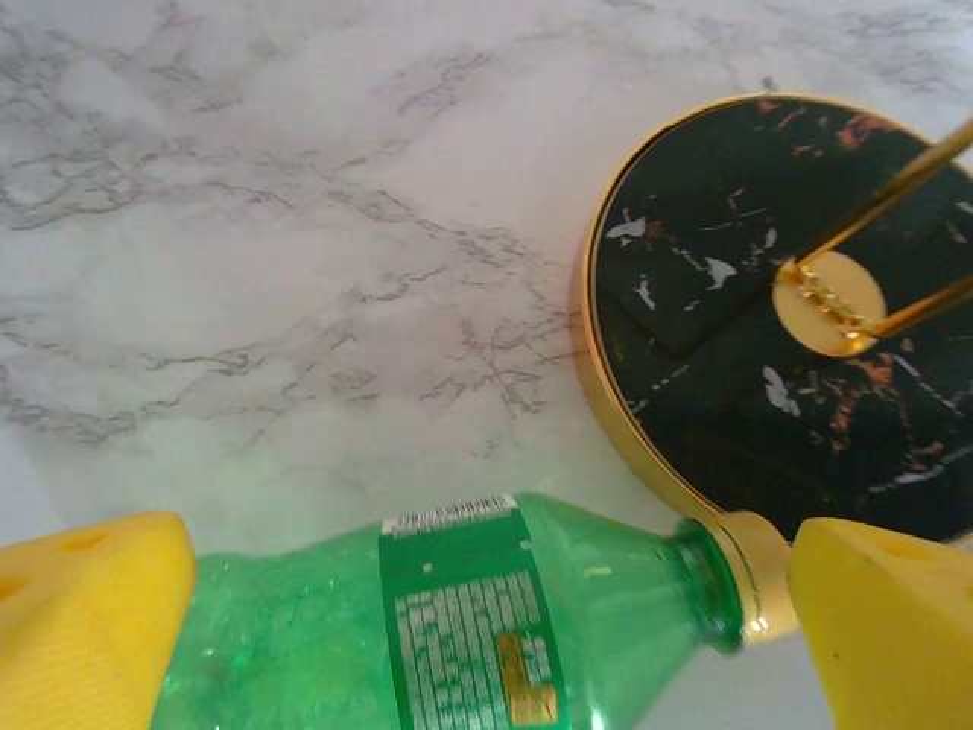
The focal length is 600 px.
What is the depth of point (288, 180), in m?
0.203
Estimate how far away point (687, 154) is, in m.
0.193
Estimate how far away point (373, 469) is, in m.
0.178
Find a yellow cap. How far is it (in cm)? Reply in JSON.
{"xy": [751, 543], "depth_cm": 13.8}
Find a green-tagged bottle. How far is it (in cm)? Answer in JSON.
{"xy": [525, 609], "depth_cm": 11.5}
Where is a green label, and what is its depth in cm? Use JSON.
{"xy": [467, 622], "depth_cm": 11.3}
